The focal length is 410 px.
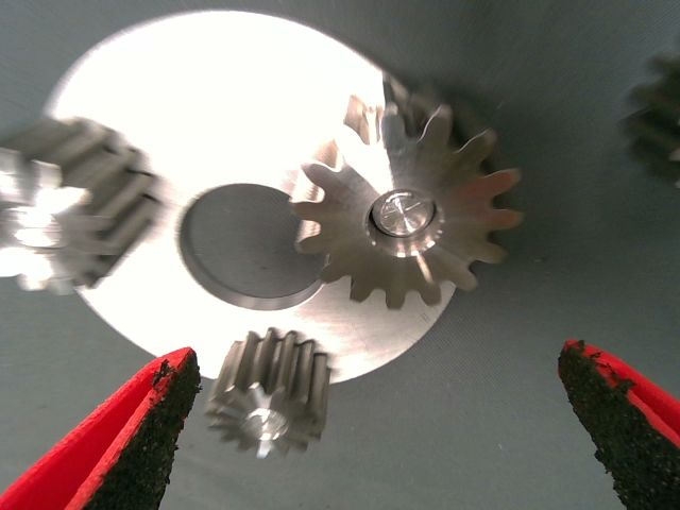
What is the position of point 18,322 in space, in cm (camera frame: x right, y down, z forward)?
(-13.3, 3.0, 16.4)

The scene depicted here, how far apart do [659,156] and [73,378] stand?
0.787 feet

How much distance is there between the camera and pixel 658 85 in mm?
110

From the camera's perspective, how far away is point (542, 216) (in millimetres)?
132

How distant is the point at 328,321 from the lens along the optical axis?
0.151 meters

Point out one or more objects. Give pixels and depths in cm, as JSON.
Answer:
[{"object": "round silver plate", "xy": [234, 96], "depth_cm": 10.8}]

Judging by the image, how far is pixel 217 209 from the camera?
0.133 m

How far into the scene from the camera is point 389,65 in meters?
0.108

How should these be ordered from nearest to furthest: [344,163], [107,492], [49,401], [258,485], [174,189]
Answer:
[107,492]
[344,163]
[174,189]
[49,401]
[258,485]

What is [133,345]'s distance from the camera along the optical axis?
6.62 inches

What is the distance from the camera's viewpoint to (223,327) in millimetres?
155

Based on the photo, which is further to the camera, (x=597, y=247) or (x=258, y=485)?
(x=258, y=485)

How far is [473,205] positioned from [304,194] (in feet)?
0.124

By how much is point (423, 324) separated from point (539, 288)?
44 millimetres

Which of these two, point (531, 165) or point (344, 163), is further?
point (531, 165)

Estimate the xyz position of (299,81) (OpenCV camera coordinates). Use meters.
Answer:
(-0.012, -0.044, 0.106)

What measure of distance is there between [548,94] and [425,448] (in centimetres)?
16.9

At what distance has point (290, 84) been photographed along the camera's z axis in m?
0.106
